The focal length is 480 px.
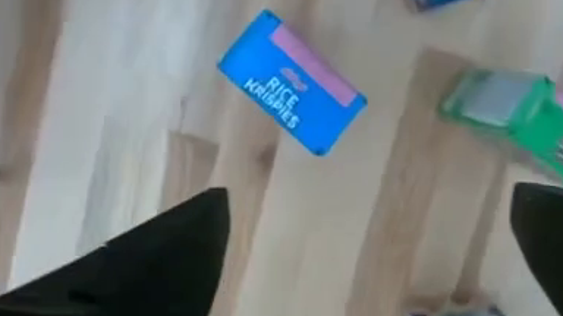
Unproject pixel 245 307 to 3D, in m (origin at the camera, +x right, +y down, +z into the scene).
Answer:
(-0.028, 0.122, 0.401)

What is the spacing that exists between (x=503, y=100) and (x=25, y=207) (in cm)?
34.9

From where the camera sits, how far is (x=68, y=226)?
1.251ft

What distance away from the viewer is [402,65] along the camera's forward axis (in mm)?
364

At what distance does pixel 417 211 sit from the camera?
389 mm

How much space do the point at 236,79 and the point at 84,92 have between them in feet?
0.55

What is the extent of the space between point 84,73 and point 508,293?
1.282 feet

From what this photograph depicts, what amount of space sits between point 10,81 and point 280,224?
226 millimetres

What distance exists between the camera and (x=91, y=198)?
1.239 feet

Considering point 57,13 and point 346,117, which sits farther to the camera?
point 57,13

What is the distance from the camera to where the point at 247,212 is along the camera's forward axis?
38.5 centimetres

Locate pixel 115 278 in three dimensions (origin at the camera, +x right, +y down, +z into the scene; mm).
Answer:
(-23, 17, 70)

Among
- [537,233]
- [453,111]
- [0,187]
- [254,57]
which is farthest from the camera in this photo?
[0,187]

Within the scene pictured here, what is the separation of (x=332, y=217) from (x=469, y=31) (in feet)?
0.61

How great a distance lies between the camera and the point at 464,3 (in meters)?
0.36

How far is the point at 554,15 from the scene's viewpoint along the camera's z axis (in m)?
0.36

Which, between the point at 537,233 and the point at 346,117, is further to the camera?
the point at 346,117

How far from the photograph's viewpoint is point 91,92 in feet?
1.19

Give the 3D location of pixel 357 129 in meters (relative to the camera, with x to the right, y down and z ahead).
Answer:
(0.061, -0.023, 0.374)

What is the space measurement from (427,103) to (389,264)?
0.14 meters

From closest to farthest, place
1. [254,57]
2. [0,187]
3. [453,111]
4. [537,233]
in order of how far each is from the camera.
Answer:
[537,233]
[254,57]
[453,111]
[0,187]

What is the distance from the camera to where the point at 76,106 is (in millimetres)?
363
